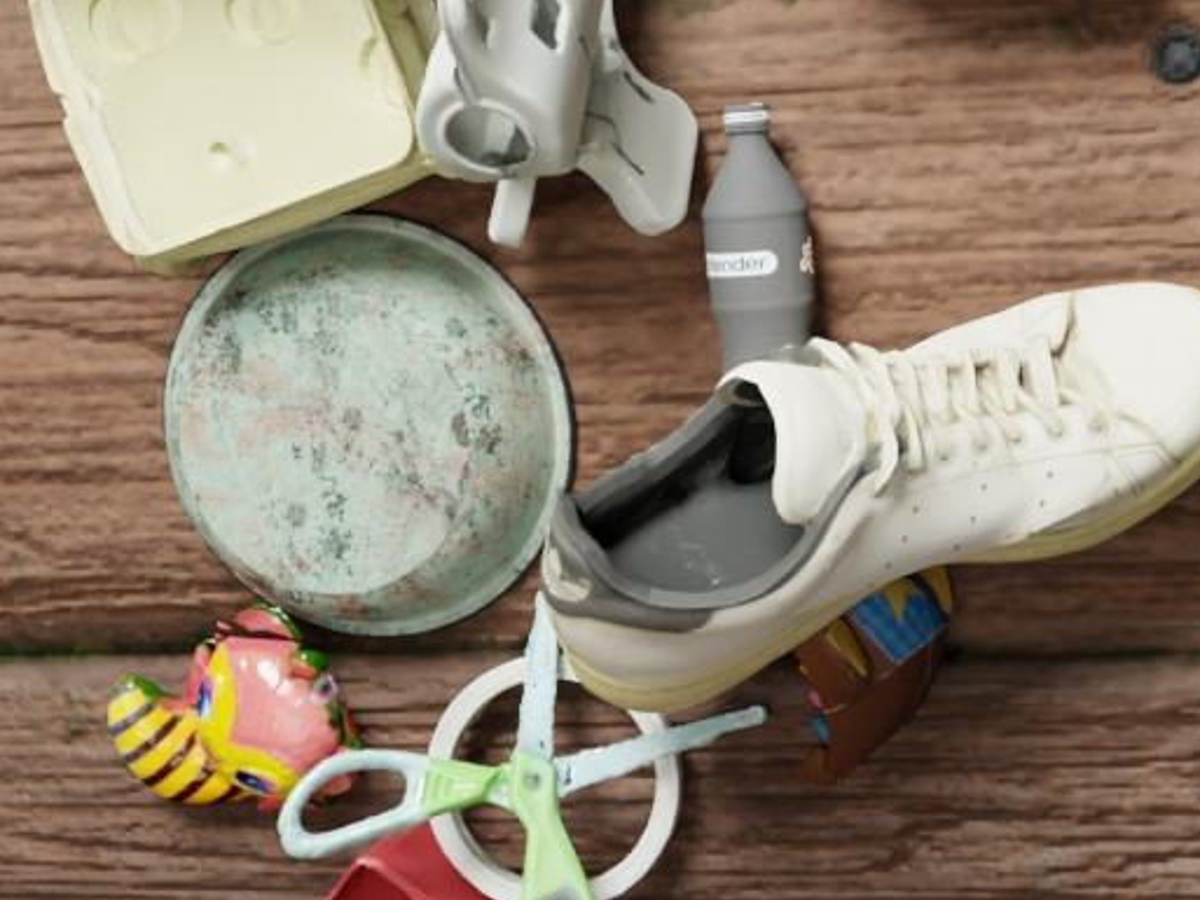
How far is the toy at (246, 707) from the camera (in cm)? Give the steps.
Edge pixels: (129, 772), (327, 662)
True size ≈ 8.3 cm
Size in the image = √((327 - 129)² + (772 - 662)²) = 227 px
Focal length ≈ 2150 px
Depth = focal length · true size / size in the image = 2150 · 8.3 / 227 = 78.6 cm
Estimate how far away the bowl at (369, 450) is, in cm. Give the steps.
Edge pixels: (369, 212), (369, 637)
True size ≈ 15.1 cm
Size in the image = 637 - 212 = 425 px
Depth = focal length · true size / size in the image = 2150 · 15.1 / 425 = 76.4 cm
